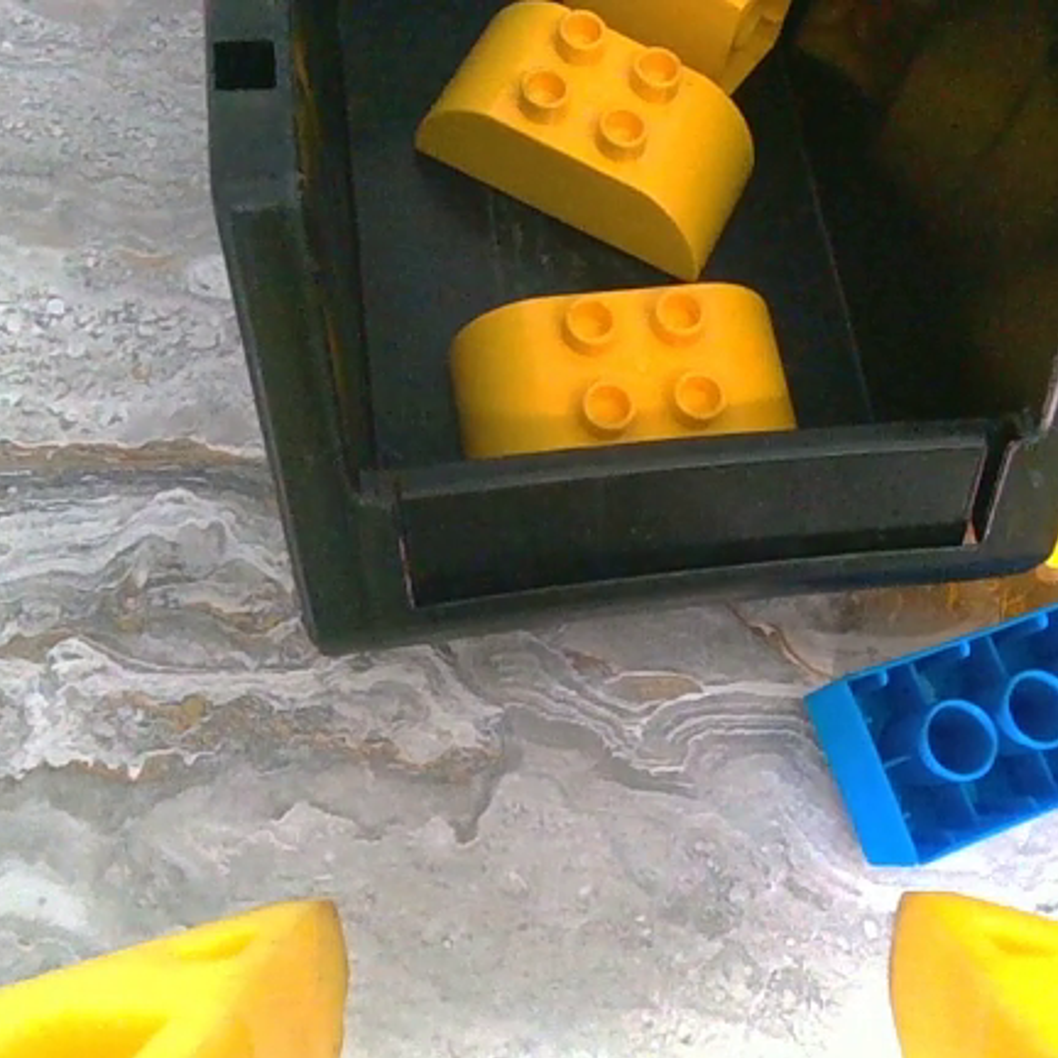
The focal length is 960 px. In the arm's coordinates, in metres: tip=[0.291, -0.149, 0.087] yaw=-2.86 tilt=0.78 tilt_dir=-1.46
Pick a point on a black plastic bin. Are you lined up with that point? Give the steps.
Black plastic bin: pixel (686, 503)
Where the gripper would land, going straight down: (542, 932)
Offset right in the image ≈ 0.017 m
Offset up in the image ≈ 0.061 m
Image right, in the arm's axes = (cos(yaw), sin(yaw)) = (cos(-2.86), sin(-2.86)) = (-0.961, -0.278)
Image up, in the arm's axes = (-sin(yaw), cos(yaw)) = (0.278, -0.961)
Move = offset right * image right + offset up * image up = 0.017 * (-0.961, -0.278) + 0.061 * (0.278, -0.961) = (0.001, -0.063) m
Target = tip + move = (0.291, -0.149) + (0.001, -0.063) = (0.292, -0.212) m
Distance to move = sqrt(0.001^2 + (-0.063)^2) = 0.063 m
Lined up (within 0.02 m)? 0.063 >= 0.02, so no
